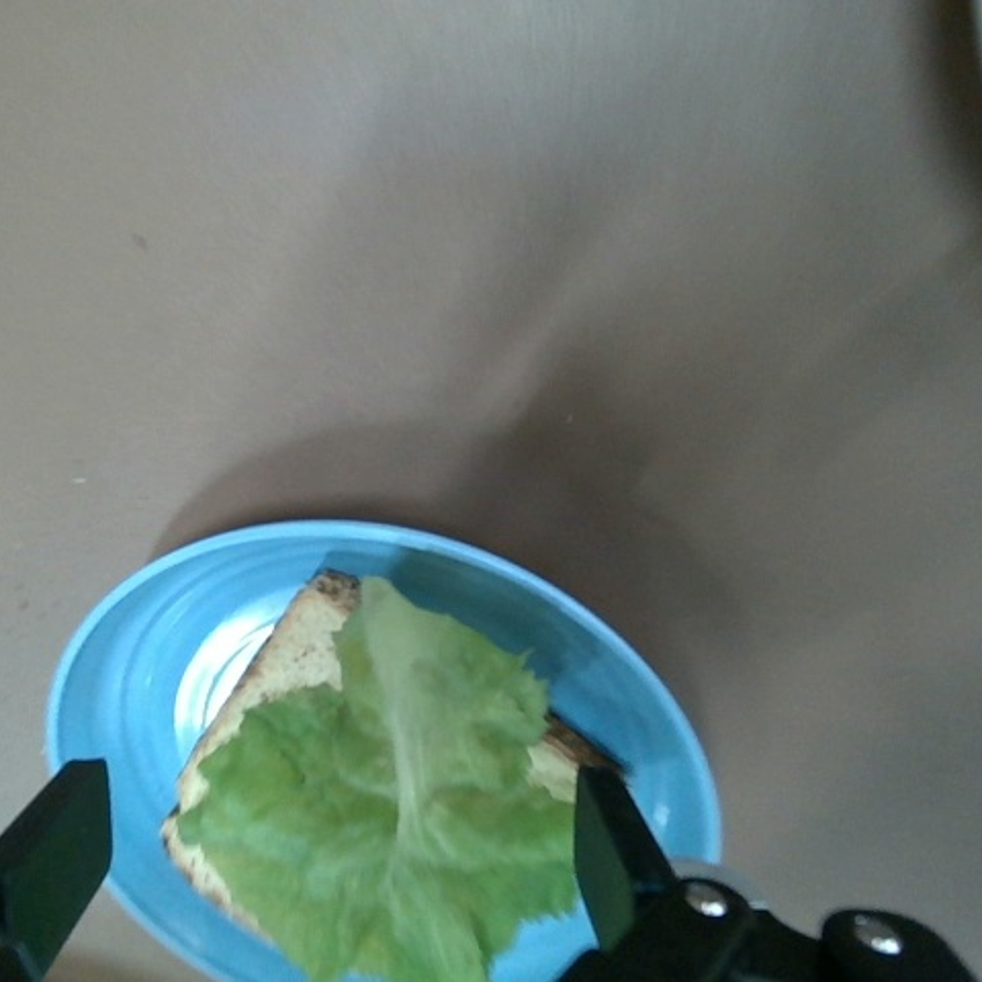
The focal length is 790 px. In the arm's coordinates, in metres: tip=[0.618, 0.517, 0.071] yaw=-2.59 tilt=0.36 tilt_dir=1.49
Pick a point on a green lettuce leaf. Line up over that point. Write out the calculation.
Green lettuce leaf: pixel (371, 817)
Going straight down, the gripper lands at: (380, 699)
Error right in the image: about -0.001 m
Error up in the image: about -0.029 m
Image right, in the arm's axes = (cos(yaw), sin(yaw)) = (cos(-2.59), sin(-2.59)) = (-0.852, -0.524)
Image up, in the arm's axes = (-sin(yaw), cos(yaw)) = (0.524, -0.852)
Move = error right * image right + error up * image up = -0.001 * (-0.852, -0.524) + (-0.029) * (0.524, -0.852) = (-0.014, 0.025) m
New position = tip + move = (0.618, 0.517) + (-0.014, 0.025) = (0.604, 0.542) m
Length of the move = sqrt((-0.014)^2 + 0.025^2) = 0.029 m
Lined up before the move (within 0.02 m)? 0.029 >= 0.02, so no
